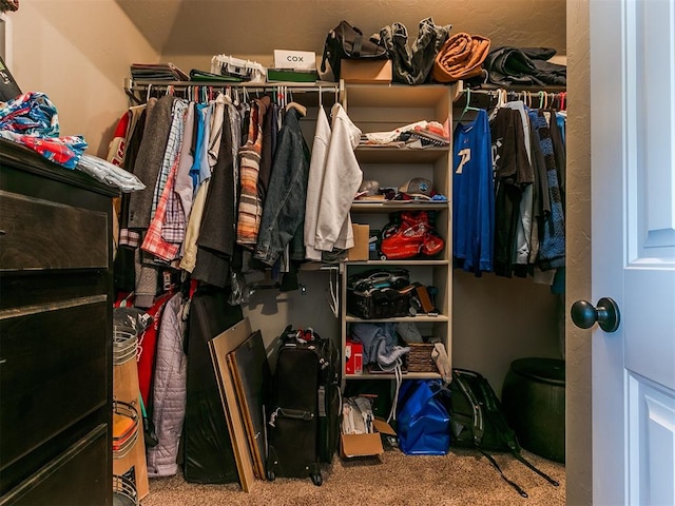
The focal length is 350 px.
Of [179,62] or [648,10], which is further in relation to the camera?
[179,62]

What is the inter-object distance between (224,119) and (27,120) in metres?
0.98

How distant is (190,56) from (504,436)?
272cm

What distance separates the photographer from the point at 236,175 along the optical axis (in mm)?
1565

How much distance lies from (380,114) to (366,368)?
1.49 meters

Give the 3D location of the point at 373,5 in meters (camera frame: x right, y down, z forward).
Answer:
(0.19, -1.32, 1.87)

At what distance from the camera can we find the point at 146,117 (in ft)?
5.19

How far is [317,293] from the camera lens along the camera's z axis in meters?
2.16

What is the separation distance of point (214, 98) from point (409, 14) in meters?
1.16

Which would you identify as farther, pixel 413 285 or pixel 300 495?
pixel 413 285

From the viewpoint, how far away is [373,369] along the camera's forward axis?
1.86 metres

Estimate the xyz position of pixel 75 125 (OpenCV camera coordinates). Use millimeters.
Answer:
(-1088, -528, 1451)

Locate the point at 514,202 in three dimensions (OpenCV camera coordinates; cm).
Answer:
(83, -24, 165)

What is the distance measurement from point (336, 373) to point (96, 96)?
1.73 meters

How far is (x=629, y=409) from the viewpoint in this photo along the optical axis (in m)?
0.55

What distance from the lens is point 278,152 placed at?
1.59 metres

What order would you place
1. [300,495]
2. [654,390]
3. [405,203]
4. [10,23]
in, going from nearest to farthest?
[654,390]
[10,23]
[300,495]
[405,203]

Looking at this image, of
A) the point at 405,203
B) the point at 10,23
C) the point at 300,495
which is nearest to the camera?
the point at 10,23

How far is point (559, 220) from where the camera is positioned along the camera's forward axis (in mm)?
1578

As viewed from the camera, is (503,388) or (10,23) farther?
(503,388)

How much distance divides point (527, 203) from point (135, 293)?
6.00 ft

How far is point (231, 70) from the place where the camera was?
1758mm

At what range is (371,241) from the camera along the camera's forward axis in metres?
1.98
